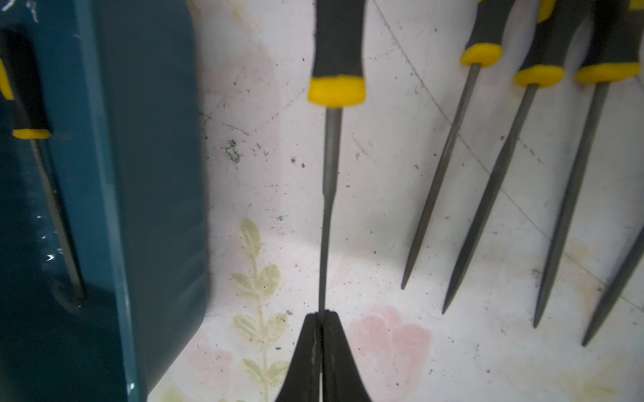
Operator: distance camera point (522, 281)
Robot: 12.2 cm
Operator: Estimate how far from the lens point (497, 202) is.
Robot: 11.7 cm
Operator: Could you check if point (520, 264) is closer to the camera than 30 cm?
Robot: yep
Operator: Depth estimate for point (581, 127), please.
Robot: 10.5 cm
